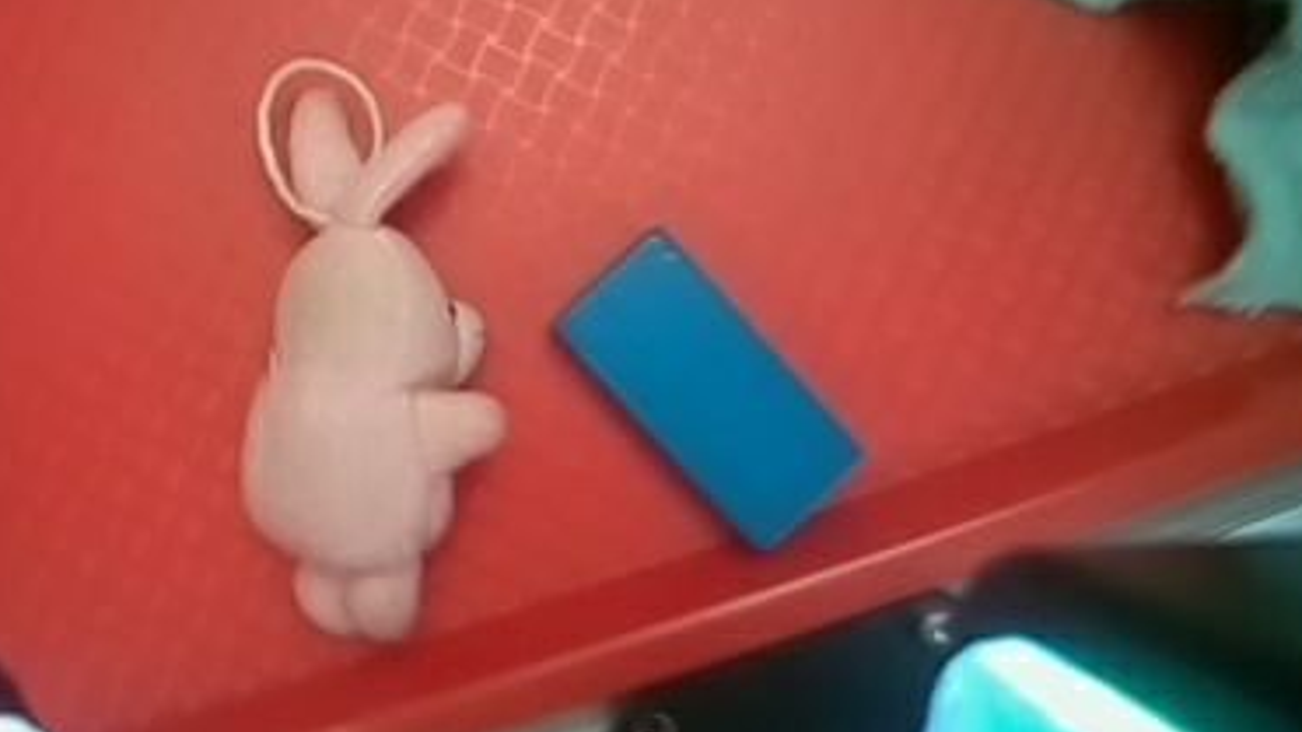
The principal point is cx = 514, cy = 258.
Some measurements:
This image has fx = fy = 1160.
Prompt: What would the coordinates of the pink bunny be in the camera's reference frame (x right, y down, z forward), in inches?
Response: (-1.0, 1.2, 8.2)

